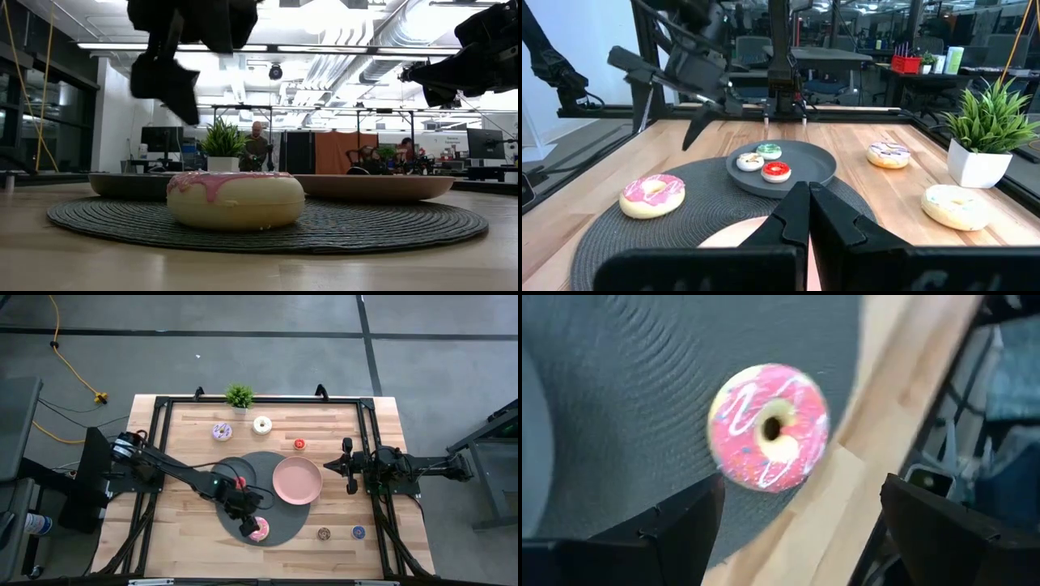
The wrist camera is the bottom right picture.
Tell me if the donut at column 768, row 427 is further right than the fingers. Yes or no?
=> no
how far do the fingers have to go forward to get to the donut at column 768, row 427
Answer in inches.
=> approximately 2.0 in
